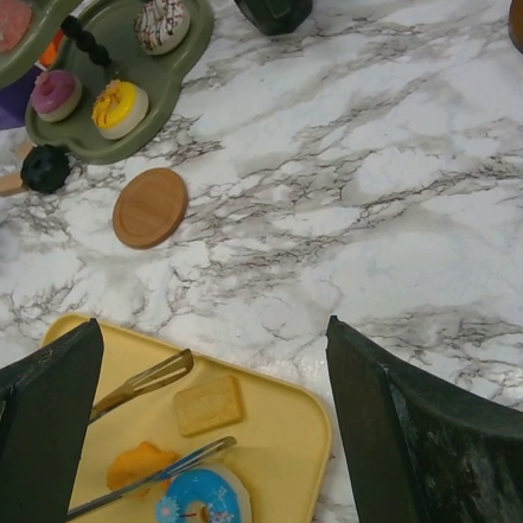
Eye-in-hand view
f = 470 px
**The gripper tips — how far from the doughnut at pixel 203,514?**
23 cm

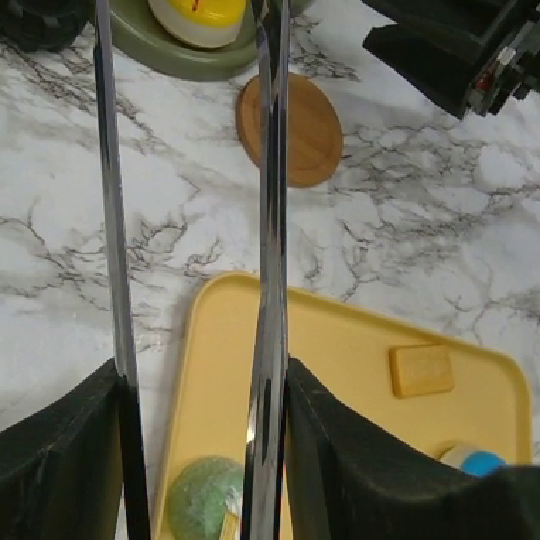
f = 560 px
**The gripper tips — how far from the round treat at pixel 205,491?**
17 cm

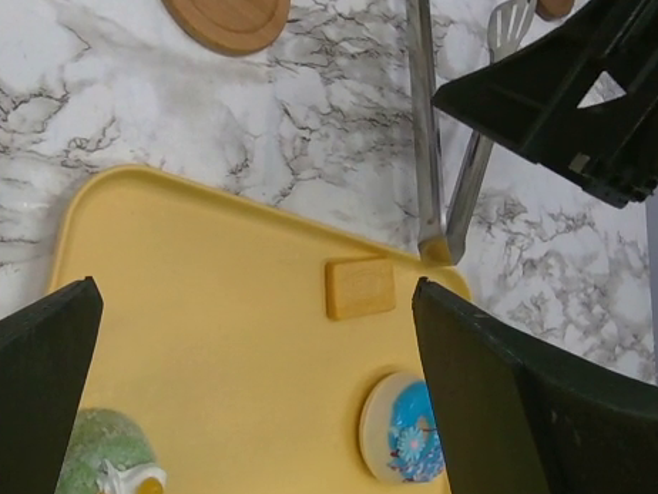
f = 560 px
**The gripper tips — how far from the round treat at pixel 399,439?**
22 cm

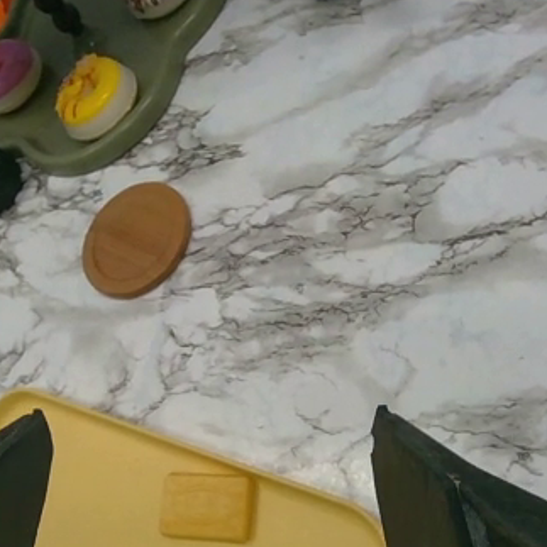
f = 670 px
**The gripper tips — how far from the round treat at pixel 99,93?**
43 cm

